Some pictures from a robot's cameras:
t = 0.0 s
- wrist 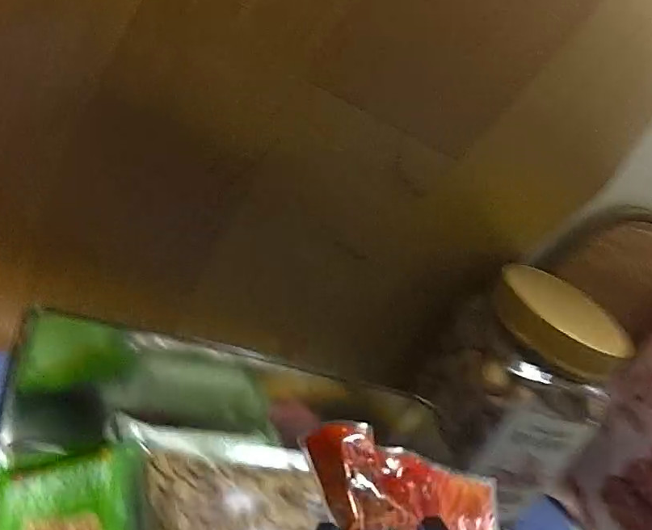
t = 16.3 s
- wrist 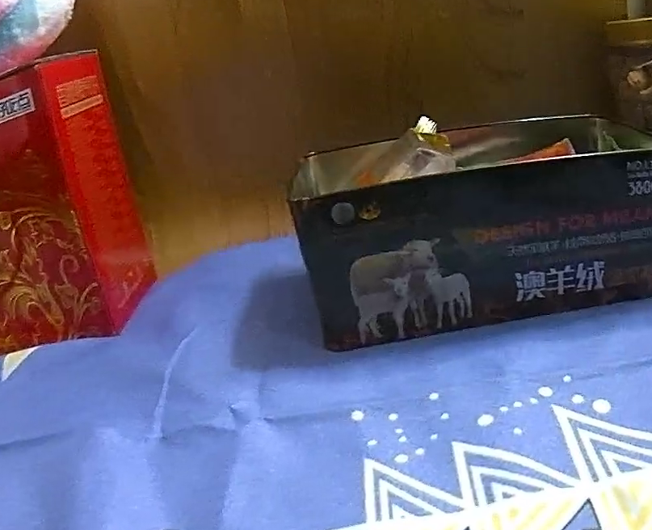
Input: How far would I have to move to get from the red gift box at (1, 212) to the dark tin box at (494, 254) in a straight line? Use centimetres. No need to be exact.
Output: 31
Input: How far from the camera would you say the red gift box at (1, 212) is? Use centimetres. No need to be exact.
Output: 36
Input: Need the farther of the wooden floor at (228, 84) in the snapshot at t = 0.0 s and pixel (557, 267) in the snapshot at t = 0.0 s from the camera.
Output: pixel (557, 267) in the snapshot at t = 0.0 s
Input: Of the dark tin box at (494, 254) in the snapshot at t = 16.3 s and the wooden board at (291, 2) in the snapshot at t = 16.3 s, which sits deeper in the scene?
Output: wooden board
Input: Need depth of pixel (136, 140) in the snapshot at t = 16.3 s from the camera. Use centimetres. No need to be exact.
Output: 47
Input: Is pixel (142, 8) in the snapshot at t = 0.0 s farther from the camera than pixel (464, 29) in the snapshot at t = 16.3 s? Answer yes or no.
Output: No
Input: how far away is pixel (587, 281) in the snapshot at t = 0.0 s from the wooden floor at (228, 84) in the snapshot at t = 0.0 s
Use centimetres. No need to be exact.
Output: 26
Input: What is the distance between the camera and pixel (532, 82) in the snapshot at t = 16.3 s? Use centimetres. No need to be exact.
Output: 45
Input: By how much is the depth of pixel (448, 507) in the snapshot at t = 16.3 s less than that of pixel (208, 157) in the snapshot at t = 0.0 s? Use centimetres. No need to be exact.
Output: 9
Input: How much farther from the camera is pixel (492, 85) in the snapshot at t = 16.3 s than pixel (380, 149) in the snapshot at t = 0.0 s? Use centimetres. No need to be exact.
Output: 15
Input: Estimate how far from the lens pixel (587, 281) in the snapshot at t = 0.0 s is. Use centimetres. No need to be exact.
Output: 38
